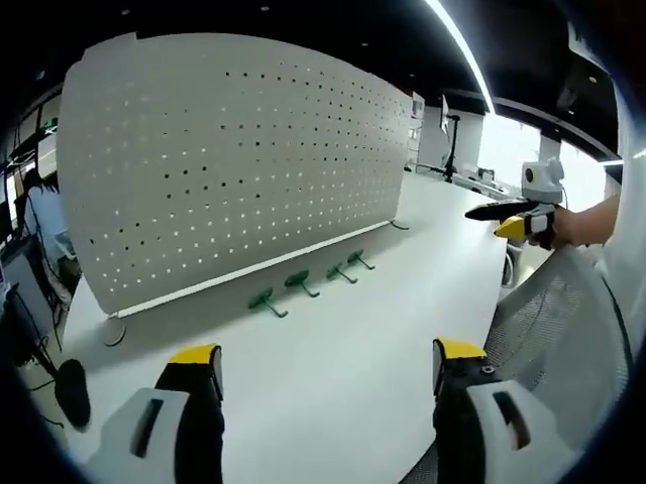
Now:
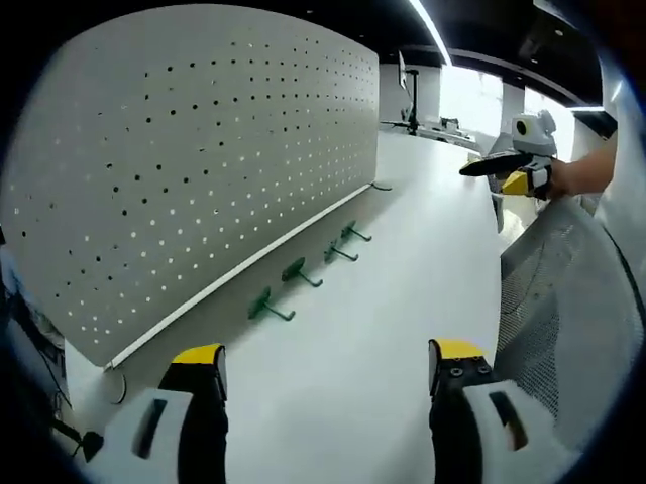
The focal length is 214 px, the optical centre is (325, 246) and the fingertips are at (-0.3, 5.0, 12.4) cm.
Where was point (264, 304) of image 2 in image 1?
[264, 300]
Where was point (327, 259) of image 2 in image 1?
[329, 277]
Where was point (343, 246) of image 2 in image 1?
[347, 269]
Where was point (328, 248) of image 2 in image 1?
[332, 268]
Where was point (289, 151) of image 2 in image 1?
[314, 178]
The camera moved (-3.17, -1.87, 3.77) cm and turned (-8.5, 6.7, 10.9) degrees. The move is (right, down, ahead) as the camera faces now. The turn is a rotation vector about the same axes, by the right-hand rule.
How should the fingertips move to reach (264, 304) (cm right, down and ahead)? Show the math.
In image 1: (264, 300)
Lens distortion: small
Corrected for the turn = (264, 300) rotated by (8.5, -6.7, -10.9) degrees = (247, 282)
Parallax in y = 282 - 304 = -22 px
Pixels from centre = 282 - 246 = 36 px
Depth = (focal length · move down - pixels from centre · move ahead) / parallax = (214 · (-1.87) - 36 · 3.77) / (-22) = (-400.18 - 135.72) / (-22) = -535.9 / (-22) = 24.4 cm
Right of the camera ≈ -7.4 cm
Down from the camera ≈ 7.0 cm
From the fingertips = (right, down, depth) - fingertips = (-7.4, 7.0, 24.4) - (-0.3, 5.0, 12.4) = (-7.1, 2.0, 12.0) cm
Would closing now pinch that exact spot? no
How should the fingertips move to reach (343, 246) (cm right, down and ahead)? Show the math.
In image 1: (347, 269)
Lens distortion: small
Corrected for the turn = (347, 269) rotated by (8.5, -6.7, -10.9) degrees = (323, 235)
Parallax in x = 323 - 343 = -20 px
Pixels from centre = 323 - 325 = -2 px
Depth = (focal length · move right - pixels from centre · move ahead) / parallax = (214 · (-3.17) - (-2) · 3.77) / (-20) = (-678.38 - (-7.54)) / (-20) = -670.84 / (-20) = 33.5 cm
Right of the camera = (x - centre x) · depth / focal length = (343 - 325) · 33.5 / 214 = 2.8 cm
Down from the camera = (y - centre y) · depth / focal length = (246 - 246) · 33.5 / 214 = 0.0 cm
From the fingertips = (right, down, depth) - fingertips = (2.8, 0.0, 33.5) - (-0.3, 5.0, 12.4) = (3.1, -5.0, 21.1) cm
Would closing now pinch that exact spot? no
